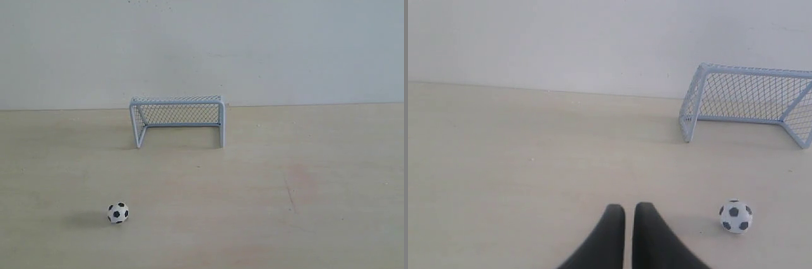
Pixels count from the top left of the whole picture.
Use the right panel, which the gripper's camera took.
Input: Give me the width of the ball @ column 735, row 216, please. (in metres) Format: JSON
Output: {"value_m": 0.034}
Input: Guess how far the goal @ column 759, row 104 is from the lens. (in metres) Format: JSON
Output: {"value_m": 0.651}
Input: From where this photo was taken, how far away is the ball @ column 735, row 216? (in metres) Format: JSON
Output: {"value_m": 0.369}
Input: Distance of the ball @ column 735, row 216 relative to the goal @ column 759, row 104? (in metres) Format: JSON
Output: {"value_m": 0.348}
